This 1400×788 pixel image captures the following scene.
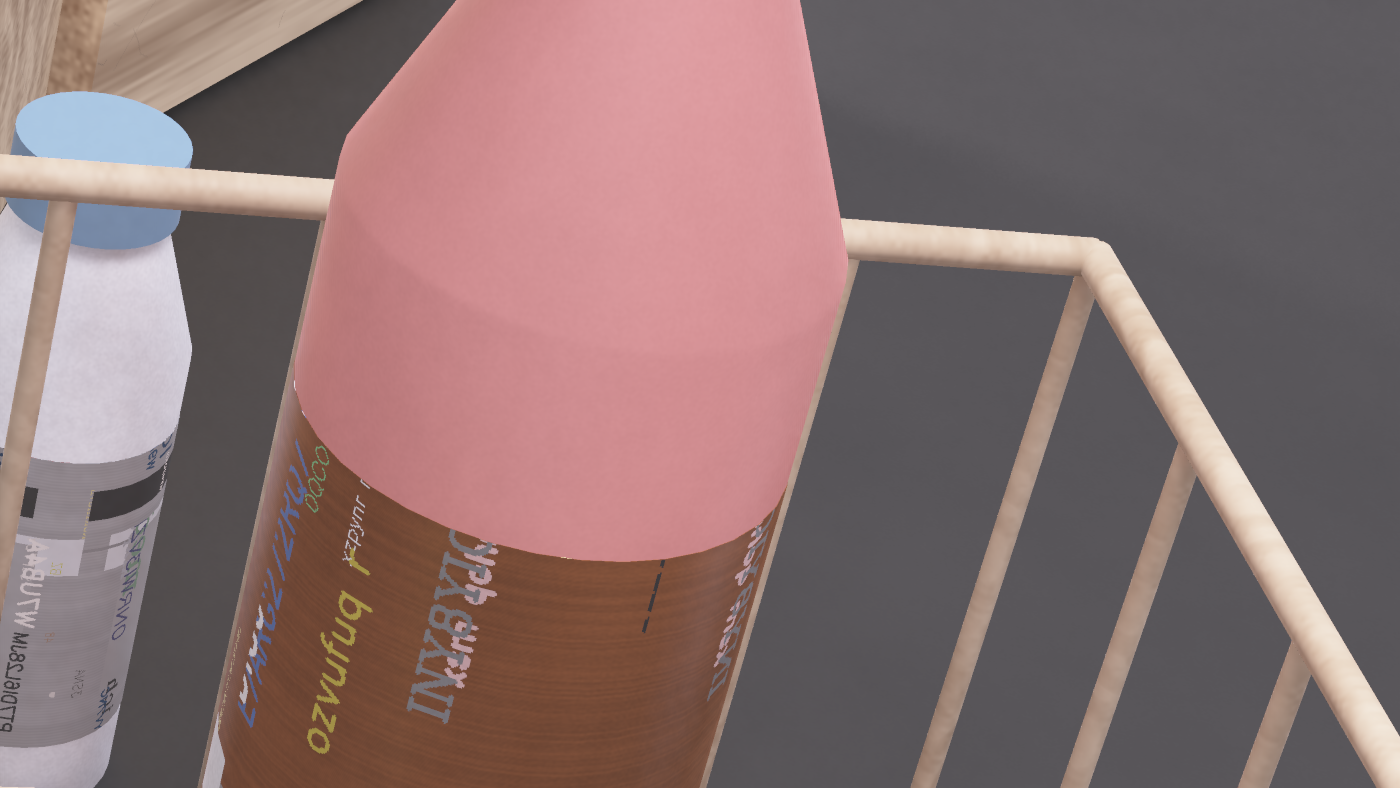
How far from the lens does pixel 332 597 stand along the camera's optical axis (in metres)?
0.657

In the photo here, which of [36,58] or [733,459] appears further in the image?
[36,58]

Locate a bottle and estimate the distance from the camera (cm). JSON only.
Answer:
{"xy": [87, 440], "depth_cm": 76.3}

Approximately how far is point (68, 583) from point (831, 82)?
0.388 meters

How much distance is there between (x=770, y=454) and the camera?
0.651 metres

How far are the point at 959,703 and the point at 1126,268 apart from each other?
0.271 metres

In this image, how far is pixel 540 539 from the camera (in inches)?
25.14

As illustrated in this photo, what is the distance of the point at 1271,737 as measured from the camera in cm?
70.0

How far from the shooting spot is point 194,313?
0.961m

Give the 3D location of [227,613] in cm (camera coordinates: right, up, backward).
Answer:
(-9.2, -4.3, -87.1)

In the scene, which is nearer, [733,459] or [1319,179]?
[733,459]

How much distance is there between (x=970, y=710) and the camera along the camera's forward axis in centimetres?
90.2

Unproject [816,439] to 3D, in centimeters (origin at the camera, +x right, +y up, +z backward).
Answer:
(2.5, -1.0, -97.6)

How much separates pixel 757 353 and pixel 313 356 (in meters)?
0.068

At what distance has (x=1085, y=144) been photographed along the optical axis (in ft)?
3.693

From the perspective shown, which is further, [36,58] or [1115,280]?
[36,58]

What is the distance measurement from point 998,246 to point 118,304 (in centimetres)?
15.0

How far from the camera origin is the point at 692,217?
24.48 inches
